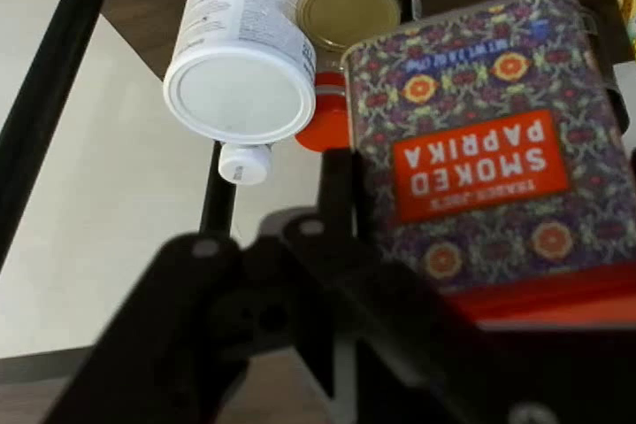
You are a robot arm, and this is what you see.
[INFO] the white round lid at pixel column 237, row 87 width, estimated (cm): 10.1
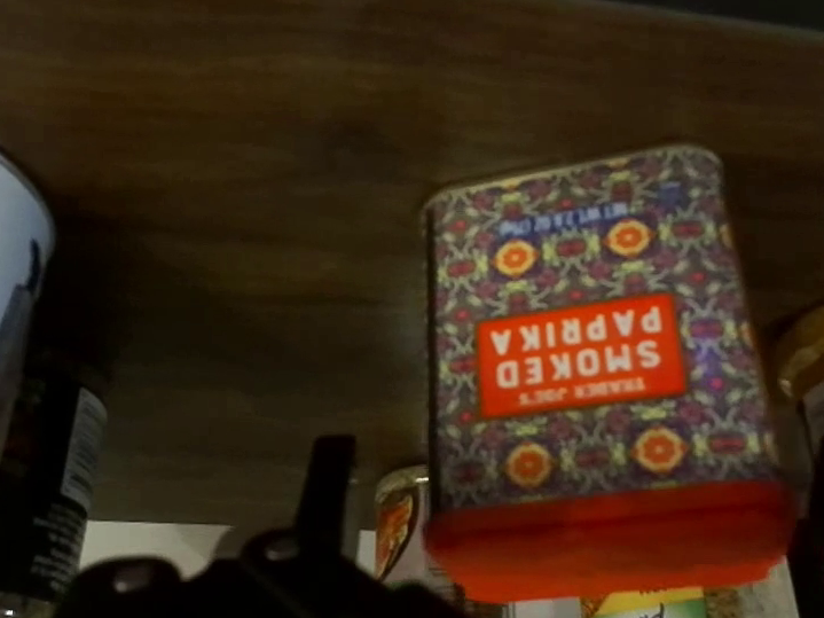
[INFO] the container at pixel column 609, row 491 width, estimated (cm): 5.7
